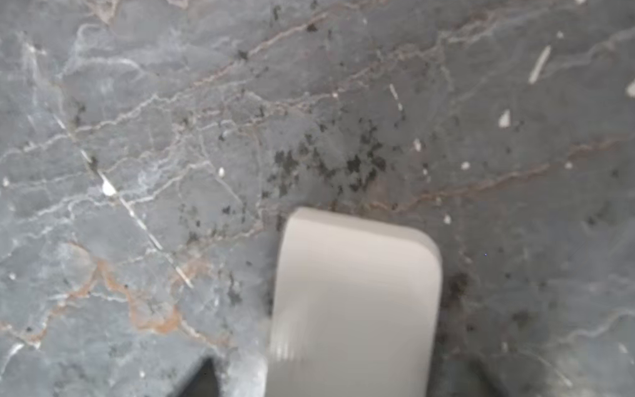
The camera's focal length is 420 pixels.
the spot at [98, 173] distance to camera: 12.5 cm.
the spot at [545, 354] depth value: 9.8 cm.
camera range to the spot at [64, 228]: 13.2 cm.
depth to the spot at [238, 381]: 12.4 cm.
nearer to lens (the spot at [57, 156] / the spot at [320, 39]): The spot at [320, 39].
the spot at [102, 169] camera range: 12.4 cm.
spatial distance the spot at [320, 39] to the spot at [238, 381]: 8.9 cm.
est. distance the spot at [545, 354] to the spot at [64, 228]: 13.4 cm.
